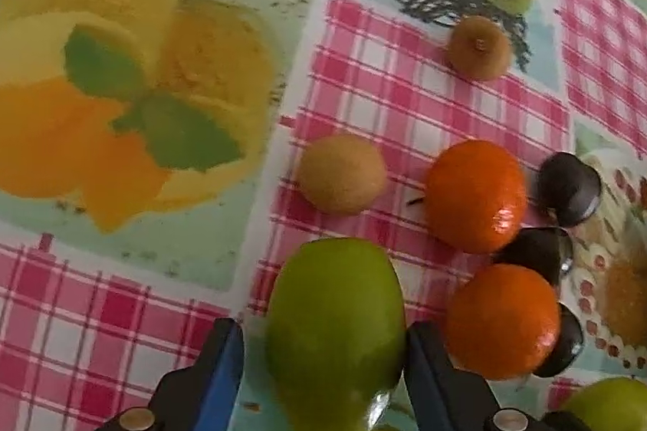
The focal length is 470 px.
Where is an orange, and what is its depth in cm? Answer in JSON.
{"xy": [474, 183], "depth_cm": 13.2}
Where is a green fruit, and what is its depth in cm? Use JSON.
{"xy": [333, 343], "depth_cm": 10.3}
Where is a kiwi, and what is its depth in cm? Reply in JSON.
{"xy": [478, 45], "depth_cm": 15.7}
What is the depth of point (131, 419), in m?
0.073
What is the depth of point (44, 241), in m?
0.115
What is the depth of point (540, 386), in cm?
15.6
